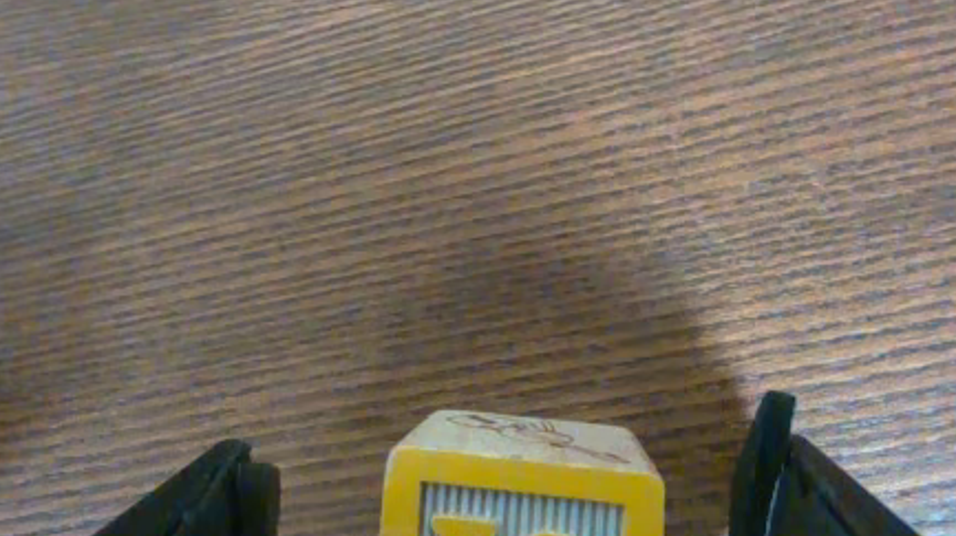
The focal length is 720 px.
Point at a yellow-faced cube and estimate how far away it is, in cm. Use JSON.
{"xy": [524, 497], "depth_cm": 7.8}
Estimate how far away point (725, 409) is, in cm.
10.7
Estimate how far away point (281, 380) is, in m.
0.115
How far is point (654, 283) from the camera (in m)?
0.110
